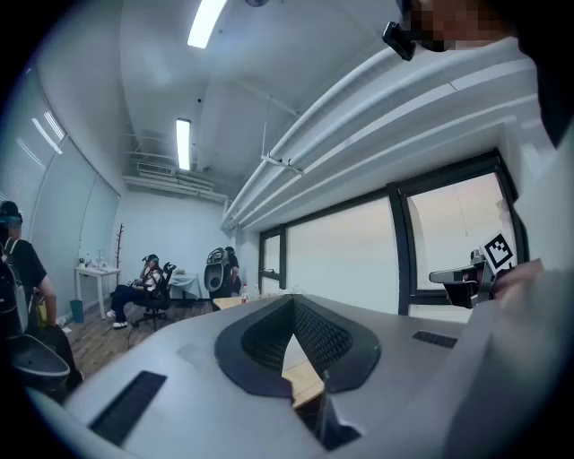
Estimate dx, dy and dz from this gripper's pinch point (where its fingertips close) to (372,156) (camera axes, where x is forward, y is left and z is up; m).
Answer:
(0.748, -0.619, 0.604)

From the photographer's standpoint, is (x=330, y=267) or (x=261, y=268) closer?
(x=330, y=267)

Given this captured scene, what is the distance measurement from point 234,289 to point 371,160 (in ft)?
9.56

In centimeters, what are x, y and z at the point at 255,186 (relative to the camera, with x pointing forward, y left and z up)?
(147.1, 38.9, 47.9)

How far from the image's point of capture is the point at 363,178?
92.5 centimetres

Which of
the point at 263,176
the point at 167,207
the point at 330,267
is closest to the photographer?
the point at 263,176

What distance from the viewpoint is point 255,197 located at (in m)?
1.74

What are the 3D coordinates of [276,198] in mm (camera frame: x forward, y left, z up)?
(1799, 174, 415)

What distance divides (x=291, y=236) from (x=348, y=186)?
123.8cm

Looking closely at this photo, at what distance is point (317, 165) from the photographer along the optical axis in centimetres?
115.2

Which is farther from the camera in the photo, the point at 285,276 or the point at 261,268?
the point at 261,268

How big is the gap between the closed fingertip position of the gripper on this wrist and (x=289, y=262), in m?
2.01

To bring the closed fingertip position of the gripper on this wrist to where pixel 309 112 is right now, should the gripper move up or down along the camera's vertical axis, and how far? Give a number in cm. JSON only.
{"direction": "up", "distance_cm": 74.2}

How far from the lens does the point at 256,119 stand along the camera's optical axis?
168.8cm

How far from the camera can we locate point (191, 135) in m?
1.88

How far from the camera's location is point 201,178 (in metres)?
2.87

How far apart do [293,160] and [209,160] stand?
2397 millimetres

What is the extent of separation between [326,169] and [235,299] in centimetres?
162.1

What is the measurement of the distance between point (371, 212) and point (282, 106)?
64.26 inches

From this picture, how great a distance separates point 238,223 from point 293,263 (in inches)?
71.91

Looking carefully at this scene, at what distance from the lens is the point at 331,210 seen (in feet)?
4.86

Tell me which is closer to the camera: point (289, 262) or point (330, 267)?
point (330, 267)

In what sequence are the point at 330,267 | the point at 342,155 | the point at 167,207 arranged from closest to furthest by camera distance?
the point at 342,155 < the point at 330,267 < the point at 167,207

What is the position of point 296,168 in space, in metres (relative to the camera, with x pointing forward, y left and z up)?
(1.135, -0.060, 0.541)

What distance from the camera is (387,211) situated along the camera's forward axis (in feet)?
3.40

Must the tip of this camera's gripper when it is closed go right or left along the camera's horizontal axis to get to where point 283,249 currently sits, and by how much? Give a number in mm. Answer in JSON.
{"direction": "left", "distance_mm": 98}

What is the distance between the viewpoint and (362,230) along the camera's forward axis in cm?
120.6
